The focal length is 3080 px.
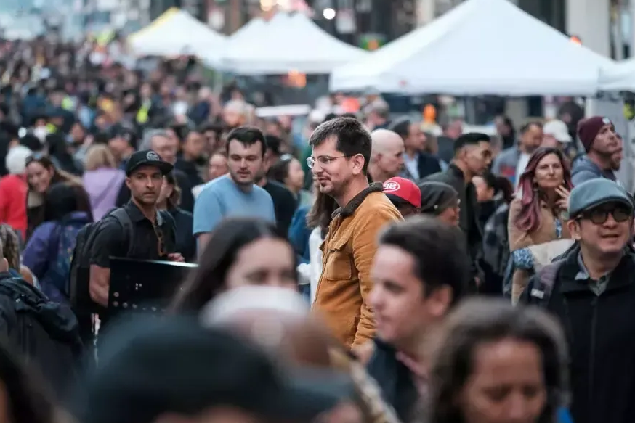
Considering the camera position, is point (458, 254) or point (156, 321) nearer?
point (156, 321)

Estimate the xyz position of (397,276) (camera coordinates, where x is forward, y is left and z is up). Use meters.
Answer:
(7.79, -0.20, -0.16)

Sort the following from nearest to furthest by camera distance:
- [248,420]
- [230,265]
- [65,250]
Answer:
[248,420], [230,265], [65,250]

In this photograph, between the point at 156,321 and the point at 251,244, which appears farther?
the point at 251,244

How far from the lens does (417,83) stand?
3310cm

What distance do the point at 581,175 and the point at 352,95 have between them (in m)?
37.4

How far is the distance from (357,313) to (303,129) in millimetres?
36641

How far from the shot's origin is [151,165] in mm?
18217

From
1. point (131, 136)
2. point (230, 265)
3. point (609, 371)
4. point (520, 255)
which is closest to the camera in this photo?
point (230, 265)

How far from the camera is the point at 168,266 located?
1612cm

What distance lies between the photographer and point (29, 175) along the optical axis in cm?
2551

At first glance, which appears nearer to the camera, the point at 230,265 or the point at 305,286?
the point at 230,265

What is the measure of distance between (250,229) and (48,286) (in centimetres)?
1348

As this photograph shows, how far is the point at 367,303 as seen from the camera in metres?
12.5

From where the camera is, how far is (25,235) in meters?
25.9

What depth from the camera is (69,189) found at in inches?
872

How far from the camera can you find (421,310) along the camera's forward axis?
25.5 ft

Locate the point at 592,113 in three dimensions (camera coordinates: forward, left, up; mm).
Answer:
(36920, -3297, 1176)

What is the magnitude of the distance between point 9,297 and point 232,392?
37.1 ft

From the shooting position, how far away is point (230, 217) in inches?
326

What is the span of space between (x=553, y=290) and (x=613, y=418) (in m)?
0.60

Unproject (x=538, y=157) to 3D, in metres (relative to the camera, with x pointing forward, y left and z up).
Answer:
(18.85, -1.35, 0.33)

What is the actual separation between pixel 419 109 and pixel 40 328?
5633 centimetres
